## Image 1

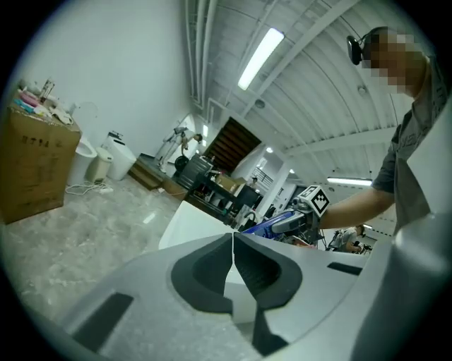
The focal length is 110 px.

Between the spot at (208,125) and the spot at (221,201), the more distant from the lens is the spot at (208,125).
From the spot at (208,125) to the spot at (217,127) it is 0.41 m.
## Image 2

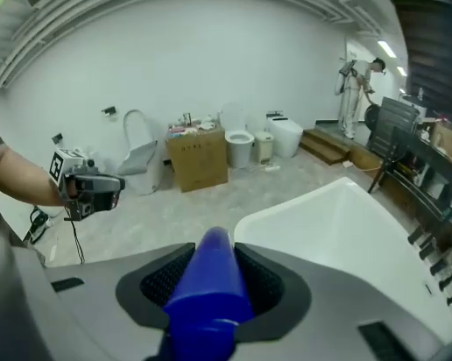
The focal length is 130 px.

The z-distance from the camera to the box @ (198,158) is 1.26 m.
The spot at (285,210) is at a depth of 0.52 m.
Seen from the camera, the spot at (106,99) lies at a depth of 1.17 m.
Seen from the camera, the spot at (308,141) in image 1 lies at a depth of 2.16 m.
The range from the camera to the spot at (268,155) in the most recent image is 1.75 m.
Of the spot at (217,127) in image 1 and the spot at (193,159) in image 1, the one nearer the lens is the spot at (193,159) in image 1.
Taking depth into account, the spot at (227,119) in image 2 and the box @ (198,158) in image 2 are 0.79 m apart.
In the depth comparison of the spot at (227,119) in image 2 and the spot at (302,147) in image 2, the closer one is the spot at (227,119) in image 2.
